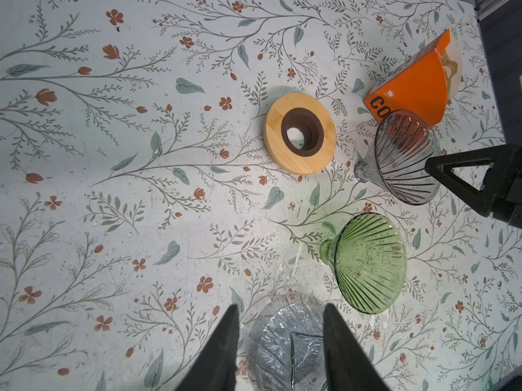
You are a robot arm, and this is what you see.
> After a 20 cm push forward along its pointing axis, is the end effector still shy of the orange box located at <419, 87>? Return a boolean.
true
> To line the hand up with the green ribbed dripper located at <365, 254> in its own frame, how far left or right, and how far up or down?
10.9 cm to the right / 11.1 cm down
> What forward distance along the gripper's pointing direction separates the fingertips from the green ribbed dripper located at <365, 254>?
15.9 cm
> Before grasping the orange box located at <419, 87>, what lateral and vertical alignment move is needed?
18.7 cm to the right / 6.3 cm up
